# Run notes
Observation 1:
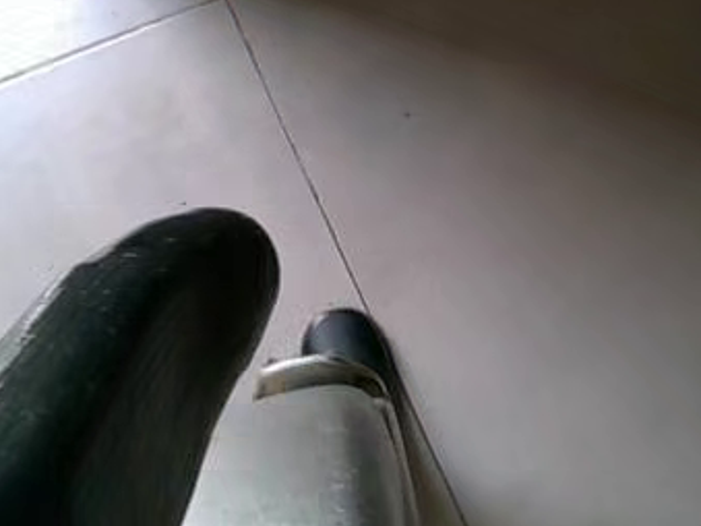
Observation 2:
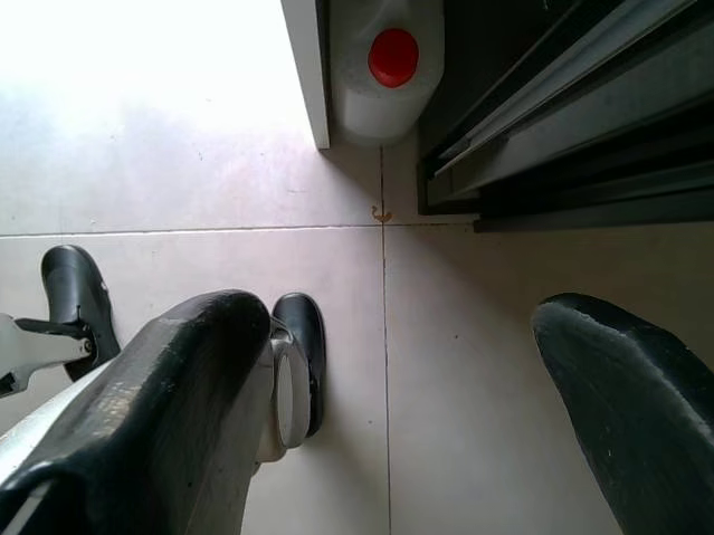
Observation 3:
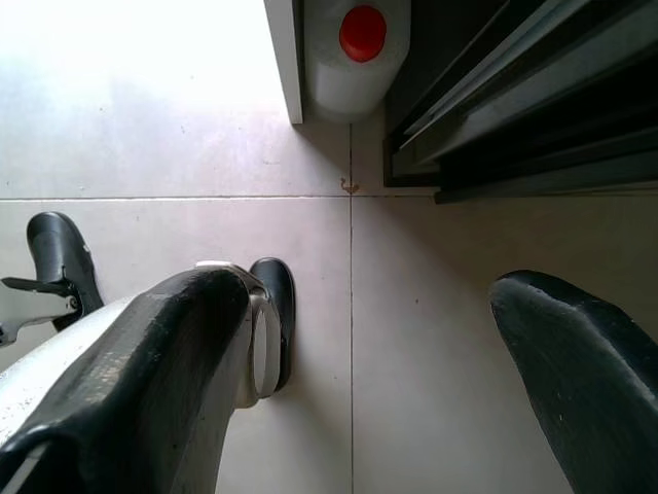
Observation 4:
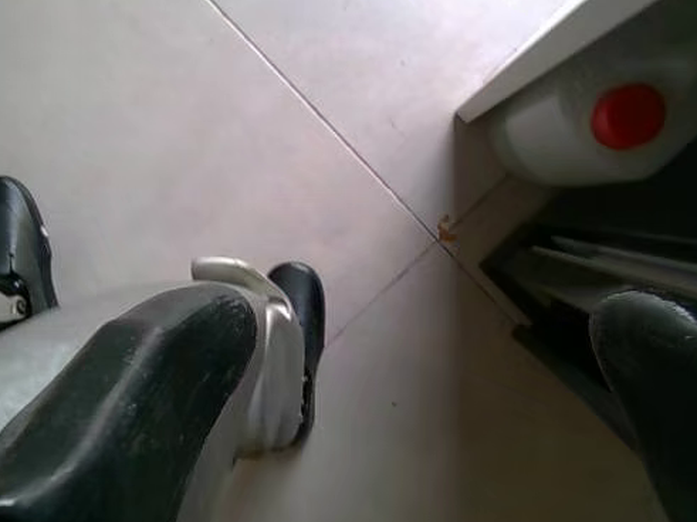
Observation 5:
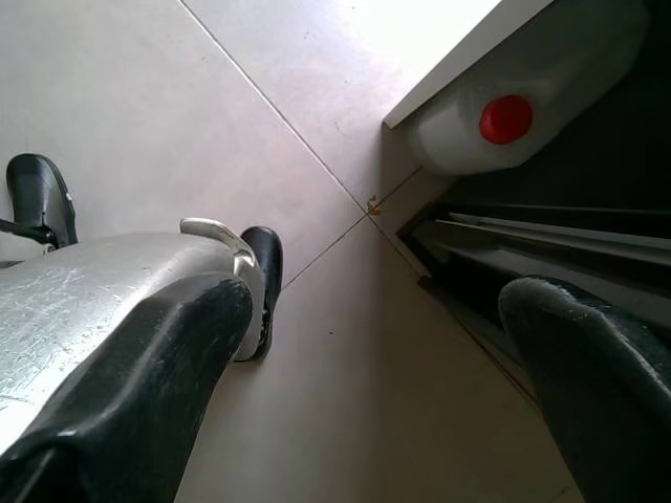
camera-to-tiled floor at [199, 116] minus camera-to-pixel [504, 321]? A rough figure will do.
Roughly 49 cm.
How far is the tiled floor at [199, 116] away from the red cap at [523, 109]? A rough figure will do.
Best guess: 42 cm.
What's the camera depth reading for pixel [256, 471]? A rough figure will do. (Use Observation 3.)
The depth is 64 cm.
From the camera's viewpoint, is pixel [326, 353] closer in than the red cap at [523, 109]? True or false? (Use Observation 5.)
false
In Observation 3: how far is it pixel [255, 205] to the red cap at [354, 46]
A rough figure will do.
My estimate is 29 cm.
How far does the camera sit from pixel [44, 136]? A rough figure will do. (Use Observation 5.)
It's 57 cm away.
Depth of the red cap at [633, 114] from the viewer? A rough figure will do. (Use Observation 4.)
Close to 36 cm.
